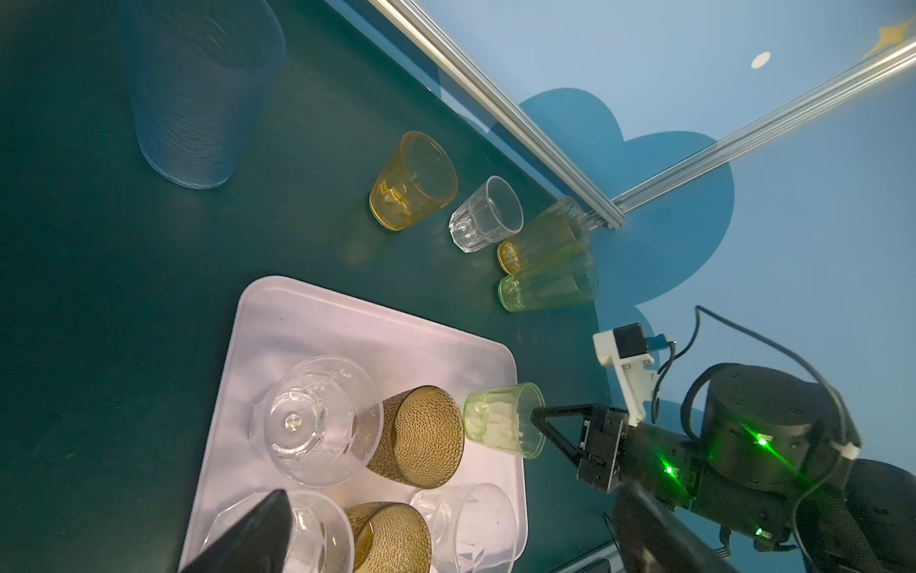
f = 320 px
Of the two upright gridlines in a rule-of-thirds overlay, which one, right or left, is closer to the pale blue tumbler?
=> left
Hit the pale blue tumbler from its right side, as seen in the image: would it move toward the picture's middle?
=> no
